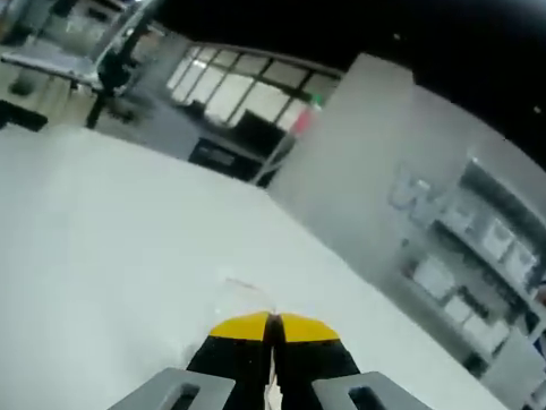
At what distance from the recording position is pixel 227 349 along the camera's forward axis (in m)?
0.076

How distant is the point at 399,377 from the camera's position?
329 millimetres

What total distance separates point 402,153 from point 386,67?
119.0 cm

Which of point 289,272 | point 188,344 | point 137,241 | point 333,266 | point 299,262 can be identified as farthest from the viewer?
point 333,266

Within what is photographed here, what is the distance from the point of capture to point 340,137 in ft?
8.640

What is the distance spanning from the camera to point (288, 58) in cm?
360.3

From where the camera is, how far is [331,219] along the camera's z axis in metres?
2.574

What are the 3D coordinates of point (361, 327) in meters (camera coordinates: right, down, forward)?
(0.194, 0.267, 0.448)

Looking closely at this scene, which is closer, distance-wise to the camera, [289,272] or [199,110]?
[289,272]

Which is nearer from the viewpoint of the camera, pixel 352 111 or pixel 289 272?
pixel 289 272

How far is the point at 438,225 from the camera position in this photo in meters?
1.944

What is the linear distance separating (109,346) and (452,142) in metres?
2.860

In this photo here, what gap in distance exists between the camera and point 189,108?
2340 millimetres

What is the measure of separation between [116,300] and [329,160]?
8.810 ft

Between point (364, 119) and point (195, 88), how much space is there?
367.7cm

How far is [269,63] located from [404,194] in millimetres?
3250

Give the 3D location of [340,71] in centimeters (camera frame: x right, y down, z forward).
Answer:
(103.2, -200.8, 313.7)

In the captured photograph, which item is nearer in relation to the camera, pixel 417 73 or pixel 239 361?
pixel 239 361

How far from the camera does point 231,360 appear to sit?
0.069m

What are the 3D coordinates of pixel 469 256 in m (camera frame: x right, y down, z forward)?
(1.924, 0.506, 1.726)

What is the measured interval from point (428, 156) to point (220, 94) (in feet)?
12.398

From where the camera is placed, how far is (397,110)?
7.627 ft

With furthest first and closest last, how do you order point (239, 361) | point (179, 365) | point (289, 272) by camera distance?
point (289, 272) → point (179, 365) → point (239, 361)
